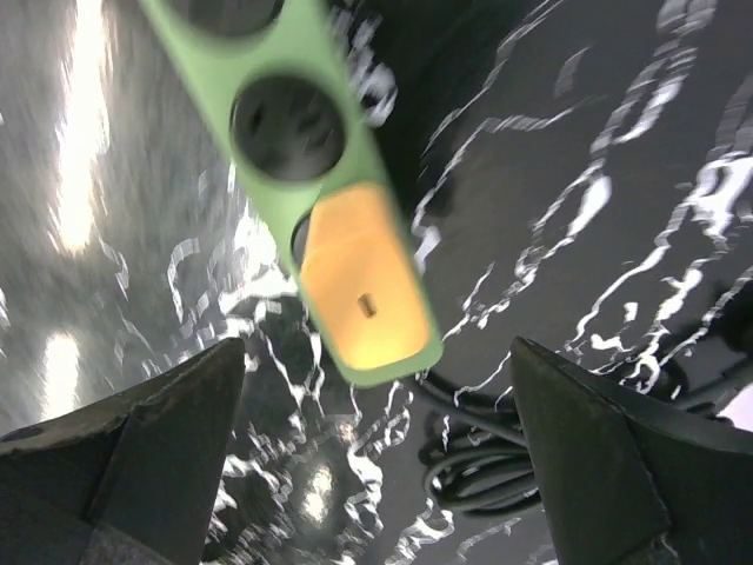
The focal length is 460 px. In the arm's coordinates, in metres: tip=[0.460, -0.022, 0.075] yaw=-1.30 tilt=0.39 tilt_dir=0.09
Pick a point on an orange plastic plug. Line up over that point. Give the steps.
Orange plastic plug: pixel (358, 294)
Going straight down, the gripper lands at: (375, 347)
Offset right in the image: about -0.005 m
Offset up in the image: about 0.025 m
Image right, in the arm's axes = (cos(yaw), sin(yaw)) = (cos(-1.30), sin(-1.30)) = (0.267, -0.964)
Image up, in the arm's axes = (-sin(yaw), cos(yaw)) = (0.964, 0.267)
Move = offset right * image right + offset up * image up = -0.005 * (0.267, -0.964) + 0.025 * (0.964, 0.267) = (0.023, 0.011) m
Target = tip + move = (0.460, -0.022) + (0.023, 0.011) = (0.483, -0.011) m
Length of the move = sqrt(0.023^2 + 0.011^2) = 0.025 m
Lined up before the move (within 0.02 m)? 0.025 >= 0.02, so no
